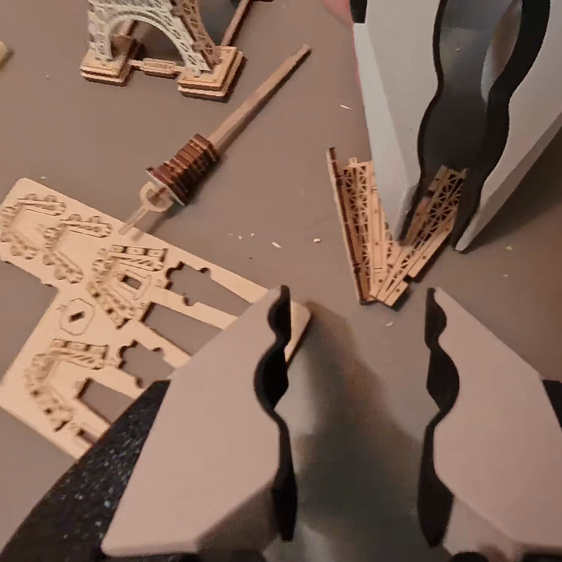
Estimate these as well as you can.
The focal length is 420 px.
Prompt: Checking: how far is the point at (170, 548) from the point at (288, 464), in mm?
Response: It's about 22 mm.

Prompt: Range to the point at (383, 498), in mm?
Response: The camera is 129 mm from the point at (383, 498).

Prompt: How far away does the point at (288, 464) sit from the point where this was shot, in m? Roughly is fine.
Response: That's 0.07 m.

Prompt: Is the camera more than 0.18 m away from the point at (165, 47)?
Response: Yes

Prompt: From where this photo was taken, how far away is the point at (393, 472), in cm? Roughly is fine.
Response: The point at (393, 472) sits about 13 cm away.

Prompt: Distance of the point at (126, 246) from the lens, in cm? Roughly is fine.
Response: Roughly 20 cm.

